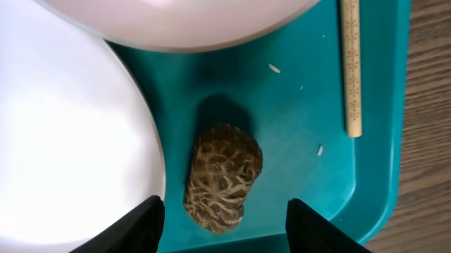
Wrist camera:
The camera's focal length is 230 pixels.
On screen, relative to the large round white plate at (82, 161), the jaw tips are lower.
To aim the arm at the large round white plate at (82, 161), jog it 7.8 centimetres left and 0.0 centimetres up.
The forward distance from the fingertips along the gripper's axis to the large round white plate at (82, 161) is 3.3 centimetres.
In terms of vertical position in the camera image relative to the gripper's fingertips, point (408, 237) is further down.
